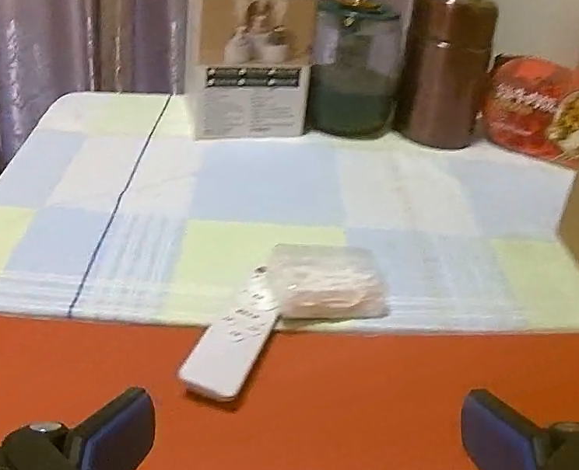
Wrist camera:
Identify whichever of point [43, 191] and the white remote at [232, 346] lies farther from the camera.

point [43, 191]

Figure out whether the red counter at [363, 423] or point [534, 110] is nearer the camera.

the red counter at [363, 423]

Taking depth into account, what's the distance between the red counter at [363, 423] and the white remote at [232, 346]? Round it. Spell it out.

ten centimetres

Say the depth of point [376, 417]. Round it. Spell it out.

thirty-seven centimetres

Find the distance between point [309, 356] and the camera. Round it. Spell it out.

forty-one centimetres

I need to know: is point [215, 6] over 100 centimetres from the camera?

no

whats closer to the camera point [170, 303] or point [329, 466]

point [329, 466]

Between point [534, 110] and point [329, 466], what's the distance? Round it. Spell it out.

fifty-seven centimetres

